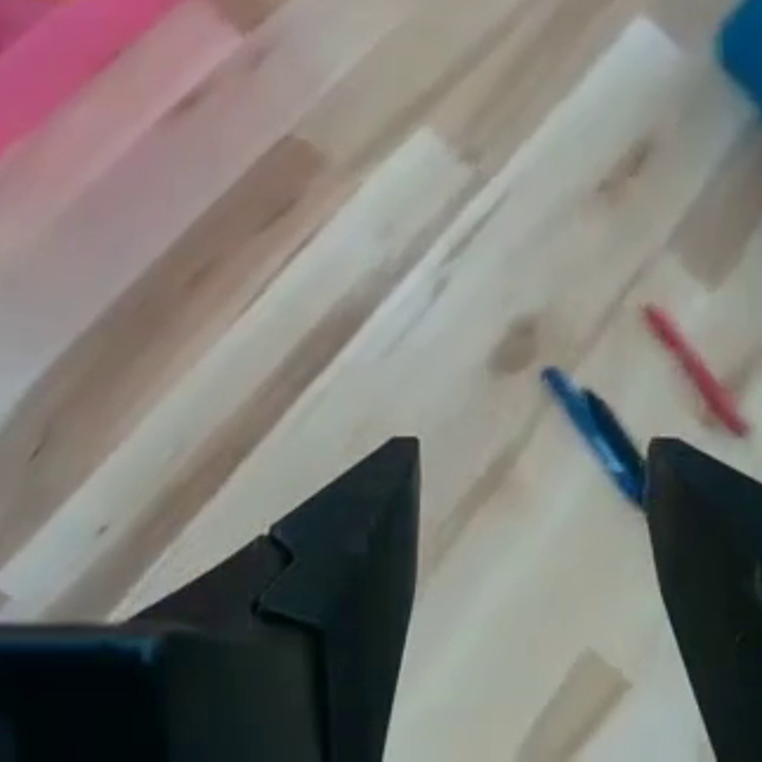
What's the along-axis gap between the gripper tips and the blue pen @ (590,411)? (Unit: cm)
25.6cm
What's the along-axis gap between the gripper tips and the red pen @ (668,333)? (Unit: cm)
28.9cm
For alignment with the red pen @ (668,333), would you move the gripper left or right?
Right
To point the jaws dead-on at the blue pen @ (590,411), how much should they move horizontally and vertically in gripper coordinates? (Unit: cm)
Right 4.6cm / down 10.9cm
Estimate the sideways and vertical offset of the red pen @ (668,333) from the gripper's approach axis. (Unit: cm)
Right 9.1cm / down 7.8cm
